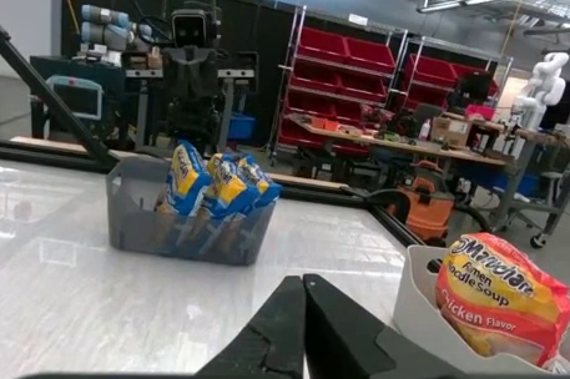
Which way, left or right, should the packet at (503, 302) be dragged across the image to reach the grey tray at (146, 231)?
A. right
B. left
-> B
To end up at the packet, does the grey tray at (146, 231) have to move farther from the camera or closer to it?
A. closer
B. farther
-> A
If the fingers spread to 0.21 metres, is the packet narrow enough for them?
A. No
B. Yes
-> B
